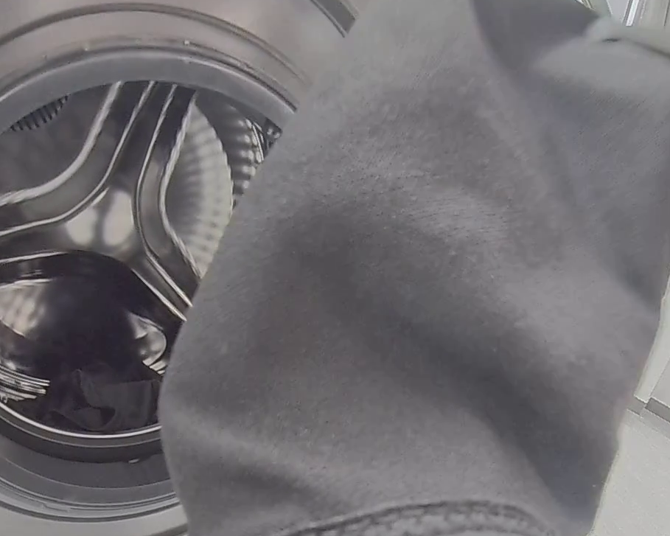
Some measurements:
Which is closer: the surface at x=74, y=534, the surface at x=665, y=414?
the surface at x=74, y=534
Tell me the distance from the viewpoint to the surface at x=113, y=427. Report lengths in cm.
32.1 cm
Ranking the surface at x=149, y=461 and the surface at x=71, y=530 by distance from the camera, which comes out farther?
the surface at x=149, y=461
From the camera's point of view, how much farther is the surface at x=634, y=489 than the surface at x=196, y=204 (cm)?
42.4 cm
